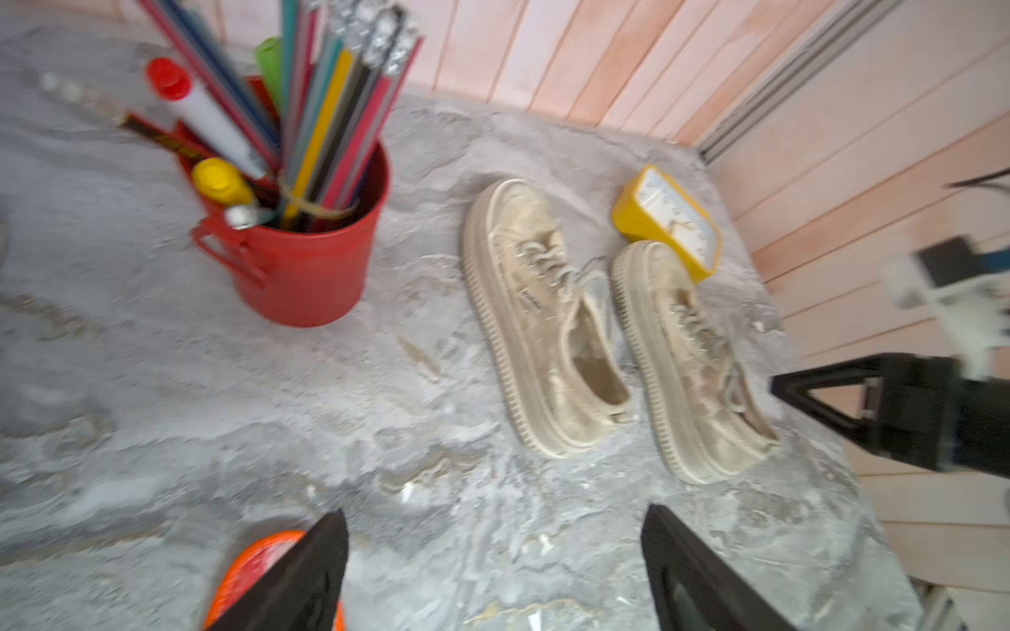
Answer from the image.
Edge to edge, how wide is the beige laced shoe located at <566, 393>, in inches? A rough figure will do. Don't use digits. -> Four inches
So how long's the beige laced shoe located at <566, 393>, in inches? A rough figure will do. Don't use digits. -> Nine inches
